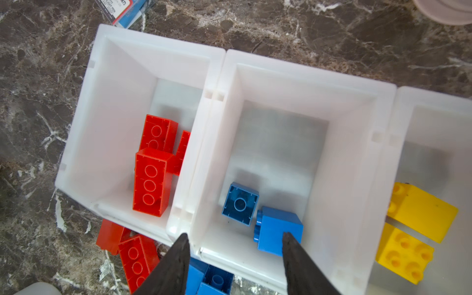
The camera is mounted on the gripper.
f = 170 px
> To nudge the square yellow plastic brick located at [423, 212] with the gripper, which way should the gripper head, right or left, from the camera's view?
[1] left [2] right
[2] right
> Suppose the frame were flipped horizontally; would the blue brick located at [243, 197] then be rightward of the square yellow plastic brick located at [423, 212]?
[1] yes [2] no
[1] yes
